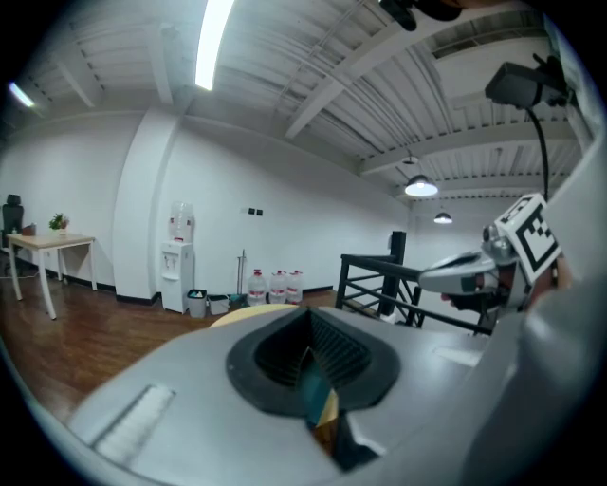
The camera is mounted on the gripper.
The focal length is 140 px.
What depth would a depth sensor at the camera report for the spot at pixel x=380, y=165 (feet)? Number only.
7.8
What depth would a depth sensor at the camera report for the spot at pixel x=298, y=112 (feet)? Number only.
5.1
What depth would a depth sensor at the camera report for the spot at pixel x=342, y=177 (feet)? Number only.
8.7
What depth would a depth sensor at the camera report for the spot at pixel x=250, y=220 (feet)? Number only.
6.2
What depth would a depth sensor at the camera report for the spot at pixel x=371, y=285 (feet)? Number only.
9.8
What depth would a depth sensor at the camera report for the spot at pixel x=305, y=189 (feet)? Number only.
7.4
From where this photo was taken, how far away is the spot at pixel x=369, y=231 (feet)? Number only.
10.7
how far is it the spot at pixel x=342, y=177 to the spot at pixel x=250, y=220
(Unit: feet) Number only.
6.5
